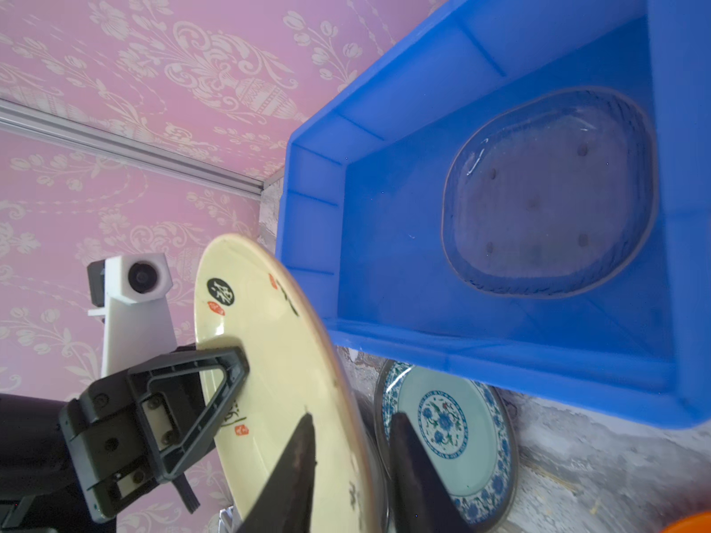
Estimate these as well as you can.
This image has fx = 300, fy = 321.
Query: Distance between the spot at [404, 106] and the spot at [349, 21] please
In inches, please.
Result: About 4.8 inches, straight-line.
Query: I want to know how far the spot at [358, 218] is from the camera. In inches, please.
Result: I'd say 16.2 inches.
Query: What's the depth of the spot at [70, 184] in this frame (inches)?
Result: I'd estimate 22.1 inches.
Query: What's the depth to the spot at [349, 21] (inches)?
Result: It's 13.1 inches away.
